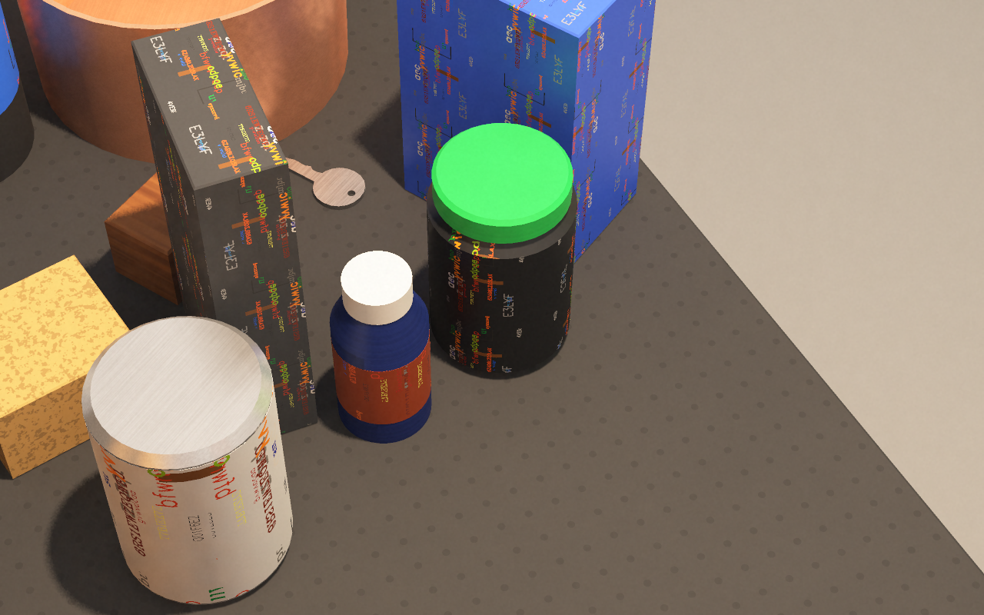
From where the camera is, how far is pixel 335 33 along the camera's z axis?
935 millimetres

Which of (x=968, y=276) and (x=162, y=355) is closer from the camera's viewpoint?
(x=162, y=355)

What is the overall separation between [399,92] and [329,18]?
0.064 meters

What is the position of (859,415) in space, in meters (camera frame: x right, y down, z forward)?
(0.343, 0.101, 1.697)

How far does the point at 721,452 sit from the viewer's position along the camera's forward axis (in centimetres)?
82.0

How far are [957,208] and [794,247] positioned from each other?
0.181 meters

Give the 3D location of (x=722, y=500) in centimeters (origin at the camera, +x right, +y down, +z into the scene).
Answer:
(10.2, 8.5, 80.3)

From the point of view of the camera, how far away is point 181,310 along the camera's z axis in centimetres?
86.9

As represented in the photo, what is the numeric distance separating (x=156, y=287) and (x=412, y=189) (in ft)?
0.452

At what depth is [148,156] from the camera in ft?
3.037

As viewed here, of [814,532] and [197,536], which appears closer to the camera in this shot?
[197,536]

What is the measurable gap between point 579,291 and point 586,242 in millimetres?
27

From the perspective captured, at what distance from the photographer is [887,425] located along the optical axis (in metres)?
1.690

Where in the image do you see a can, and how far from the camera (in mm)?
[191, 457], 685 mm

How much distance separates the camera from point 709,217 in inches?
72.89

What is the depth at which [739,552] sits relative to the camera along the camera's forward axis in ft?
2.582

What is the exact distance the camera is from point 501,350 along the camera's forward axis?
82.6 cm

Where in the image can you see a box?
(227, 202)

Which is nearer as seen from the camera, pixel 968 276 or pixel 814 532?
pixel 814 532
